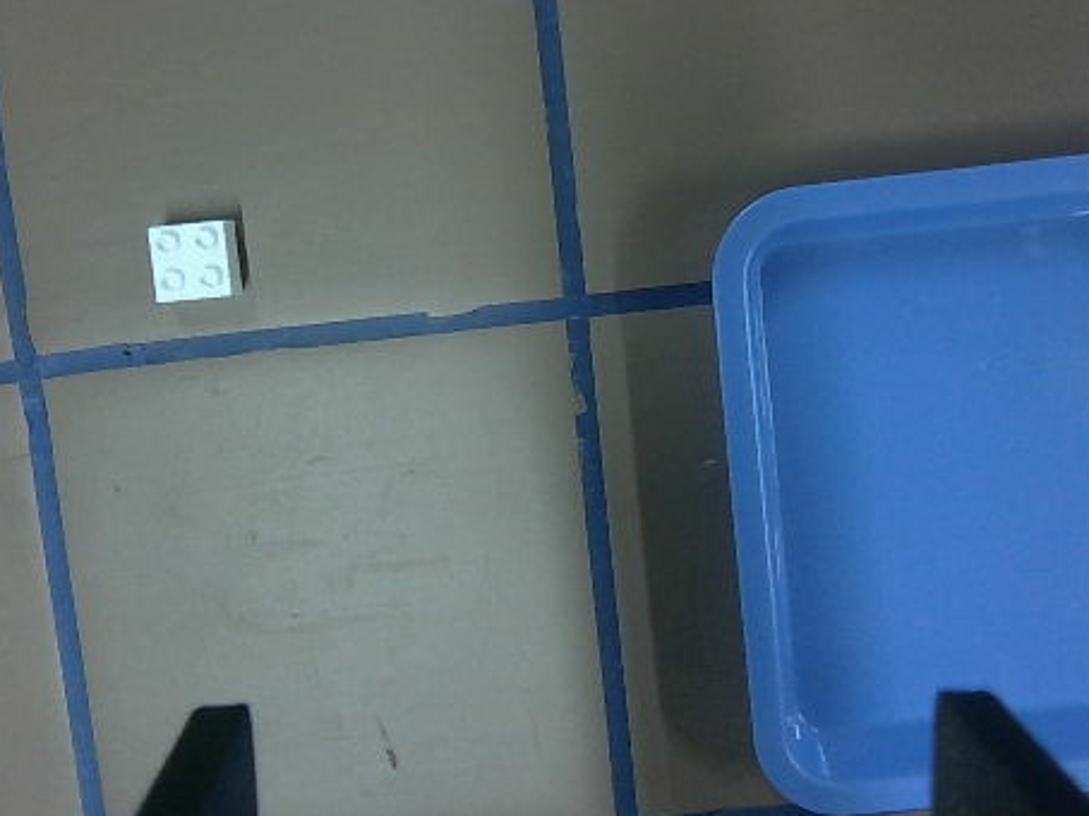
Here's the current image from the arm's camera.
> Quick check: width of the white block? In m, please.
approx. 0.035 meters
